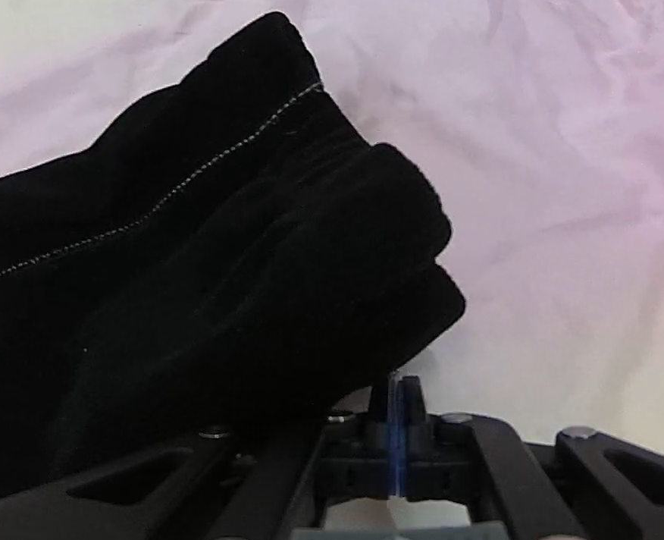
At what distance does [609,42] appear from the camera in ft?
0.970

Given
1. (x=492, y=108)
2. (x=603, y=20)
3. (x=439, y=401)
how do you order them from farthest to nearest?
1. (x=603, y=20)
2. (x=492, y=108)
3. (x=439, y=401)

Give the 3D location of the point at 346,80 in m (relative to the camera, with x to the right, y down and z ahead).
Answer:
(0.006, -0.092, 0.267)

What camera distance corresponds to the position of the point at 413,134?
24.9 cm

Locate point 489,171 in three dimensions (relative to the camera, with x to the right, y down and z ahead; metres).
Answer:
(0.070, -0.044, 0.243)

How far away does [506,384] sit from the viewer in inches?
7.72

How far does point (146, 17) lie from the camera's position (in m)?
0.319

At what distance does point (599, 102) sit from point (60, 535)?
0.299m

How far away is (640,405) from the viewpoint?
7.47 inches

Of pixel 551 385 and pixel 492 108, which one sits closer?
pixel 551 385

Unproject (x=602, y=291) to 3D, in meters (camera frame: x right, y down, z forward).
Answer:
(0.110, 0.009, 0.213)

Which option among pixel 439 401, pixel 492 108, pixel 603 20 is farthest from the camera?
pixel 603 20

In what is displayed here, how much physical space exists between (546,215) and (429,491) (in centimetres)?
17.0

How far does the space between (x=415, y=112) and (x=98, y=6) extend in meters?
0.237

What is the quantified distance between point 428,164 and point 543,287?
0.239 ft

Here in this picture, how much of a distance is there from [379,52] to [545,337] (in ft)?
0.541

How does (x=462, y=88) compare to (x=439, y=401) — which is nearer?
(x=439, y=401)

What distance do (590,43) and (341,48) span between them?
14.9 centimetres

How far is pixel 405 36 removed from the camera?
280mm

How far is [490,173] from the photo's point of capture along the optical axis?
243mm

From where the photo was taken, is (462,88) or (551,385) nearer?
(551,385)

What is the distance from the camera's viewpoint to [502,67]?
274mm

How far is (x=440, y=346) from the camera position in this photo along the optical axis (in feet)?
0.669
